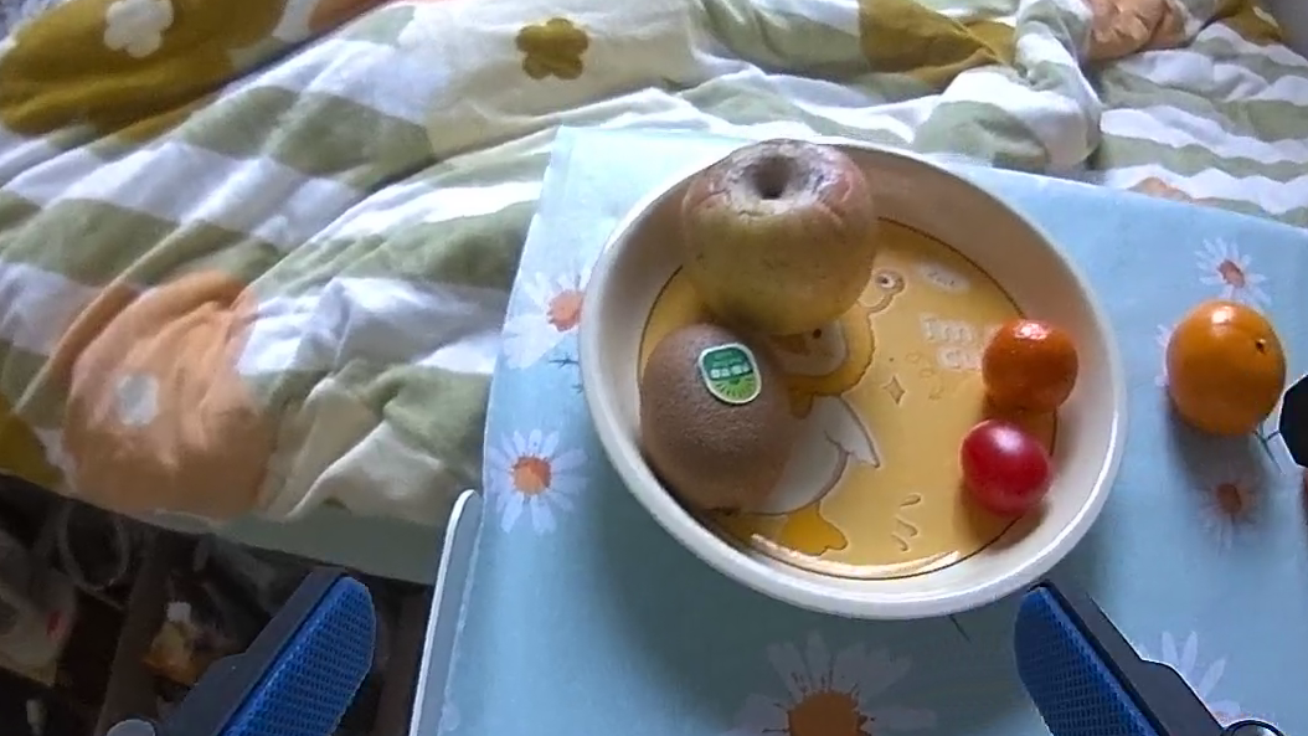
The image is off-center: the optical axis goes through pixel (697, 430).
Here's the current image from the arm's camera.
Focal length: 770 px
Operator: In the camera's frame, with x right, y down, z forward, what is the (x, y, z) position of the kiwi in inches?
Robot: (0.2, 0.7, 9.1)
Operator: Where would the small mandarin be in the camera's coordinate system (x right, y down, z forward)? Give x, y, z in inches.
Robot: (4.6, 0.1, 10.0)
Operator: In inches, what is the displacement from the camera's optical center to the apple? Use the axes x right, y down, z forward.
Robot: (1.0, -1.4, 9.6)
